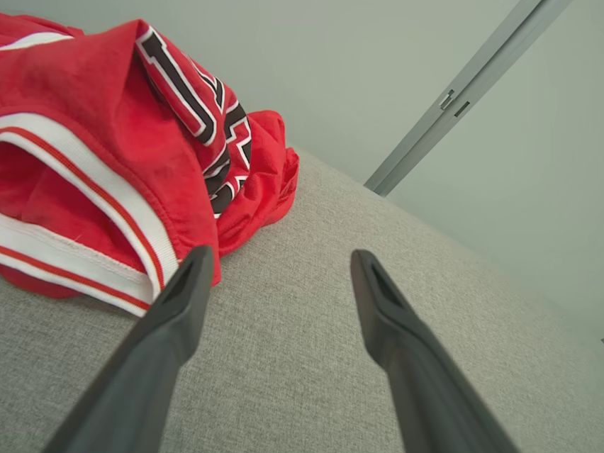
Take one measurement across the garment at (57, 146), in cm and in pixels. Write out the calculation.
Real size ≈ 11.9 cm
Endpoints: (9, 281), (99, 33)
Size in the image = √((99 - 9)² + (281 - 33)²) = 264 px
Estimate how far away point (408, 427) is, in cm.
6.9
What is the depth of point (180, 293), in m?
0.091
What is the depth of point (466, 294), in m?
0.368
